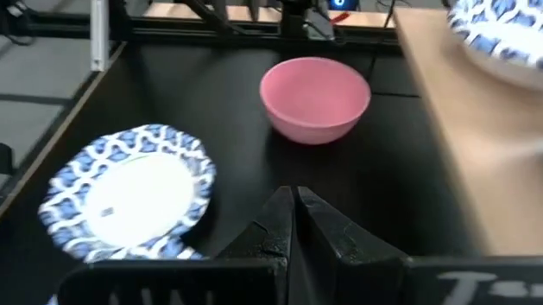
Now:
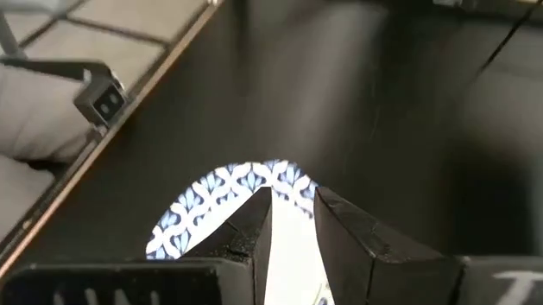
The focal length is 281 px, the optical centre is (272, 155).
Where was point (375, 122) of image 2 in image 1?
[267, 169]
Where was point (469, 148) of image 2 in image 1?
[355, 176]
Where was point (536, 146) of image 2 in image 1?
[410, 161]
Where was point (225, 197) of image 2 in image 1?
hidden
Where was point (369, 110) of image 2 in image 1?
[261, 157]
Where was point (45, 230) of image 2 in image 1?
out of view
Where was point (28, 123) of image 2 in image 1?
out of view
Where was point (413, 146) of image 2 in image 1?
[305, 186]
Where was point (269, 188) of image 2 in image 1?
moved
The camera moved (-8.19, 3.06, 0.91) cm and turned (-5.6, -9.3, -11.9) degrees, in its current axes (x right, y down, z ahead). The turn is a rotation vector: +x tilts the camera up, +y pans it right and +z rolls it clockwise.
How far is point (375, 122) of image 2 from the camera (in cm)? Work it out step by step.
In image 1: (267, 169)
Lens distortion: small
With the camera's turn undone = (267, 169) rotated by (5.6, 9.3, 11.9) degrees = (313, 145)
Parallax in x = 313 − 375 = -62 px
Pixels from centre = 313 − 272 = 41 px
Depth = (focal length × move right − pixels from centre × move ahead) ÷ parallax = (281 × (-8.19) − 41 × 0.91) ÷ (-62) = (-2301.39 − 37.31) ÷ (-62) = -2338.7 ÷ (-62) = 37.7 cm
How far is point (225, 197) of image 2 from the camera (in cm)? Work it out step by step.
In image 1: hidden, so can't triangulate
Depth by eye ≈ 28.6 cm
